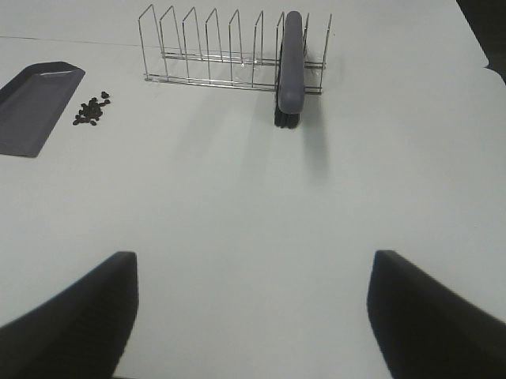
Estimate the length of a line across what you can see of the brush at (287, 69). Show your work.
Actual span ≈ 2.8 cm
Endpoints: (279, 69), (303, 70)
Span in the image = sqrt((303 - 279)^2 + (70 - 69)^2) = 24 px
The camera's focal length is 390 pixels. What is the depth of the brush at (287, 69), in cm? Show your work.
Depth = focal length * actual span / span in the image = 390 * 2.8 / 24 = 45.5 cm
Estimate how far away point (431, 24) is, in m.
0.81
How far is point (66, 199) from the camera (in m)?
0.49
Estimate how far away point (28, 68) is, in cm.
68.8
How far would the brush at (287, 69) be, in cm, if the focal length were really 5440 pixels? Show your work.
Depth = focal length * actual span / span in the image = 5440 * 2.8 / 24 = 634.7 cm
